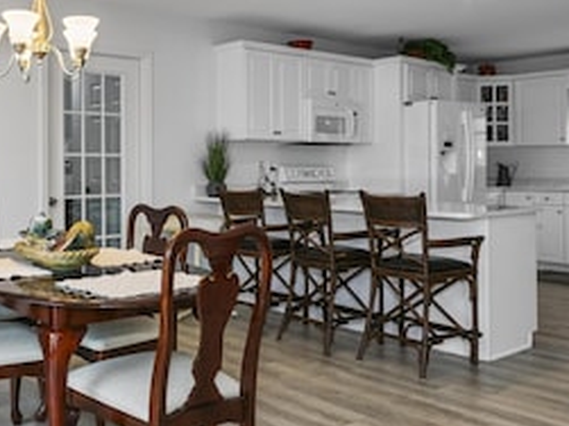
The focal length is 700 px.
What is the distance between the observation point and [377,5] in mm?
5687

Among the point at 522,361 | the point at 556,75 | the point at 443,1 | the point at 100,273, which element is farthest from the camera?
the point at 556,75

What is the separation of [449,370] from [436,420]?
34.8 inches

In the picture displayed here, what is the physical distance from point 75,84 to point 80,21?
2410mm

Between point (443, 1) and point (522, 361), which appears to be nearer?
point (522, 361)

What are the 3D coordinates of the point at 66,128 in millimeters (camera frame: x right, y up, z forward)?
(-1579, 614, 4872)

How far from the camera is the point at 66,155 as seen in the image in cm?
489

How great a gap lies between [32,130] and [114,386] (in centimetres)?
293

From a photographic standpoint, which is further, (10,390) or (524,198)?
(524,198)

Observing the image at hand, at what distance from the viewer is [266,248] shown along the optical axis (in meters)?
2.11

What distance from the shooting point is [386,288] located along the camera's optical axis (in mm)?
5033

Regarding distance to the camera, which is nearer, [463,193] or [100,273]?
[100,273]

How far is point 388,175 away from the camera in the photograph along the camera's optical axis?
7095 millimetres

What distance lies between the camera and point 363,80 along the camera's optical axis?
23.1 ft

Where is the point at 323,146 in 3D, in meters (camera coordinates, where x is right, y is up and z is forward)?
(0.33, 0.67, 7.16)

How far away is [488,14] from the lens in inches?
242

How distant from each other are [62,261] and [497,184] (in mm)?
7113

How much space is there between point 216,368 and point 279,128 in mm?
4172

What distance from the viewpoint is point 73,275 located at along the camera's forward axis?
2520 mm

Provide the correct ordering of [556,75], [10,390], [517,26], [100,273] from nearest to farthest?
1. [100,273]
2. [10,390]
3. [517,26]
4. [556,75]

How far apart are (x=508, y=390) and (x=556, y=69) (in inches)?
217

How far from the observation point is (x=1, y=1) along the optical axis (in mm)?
4383

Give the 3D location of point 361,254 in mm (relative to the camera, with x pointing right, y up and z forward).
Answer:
(448, -256, 4763)
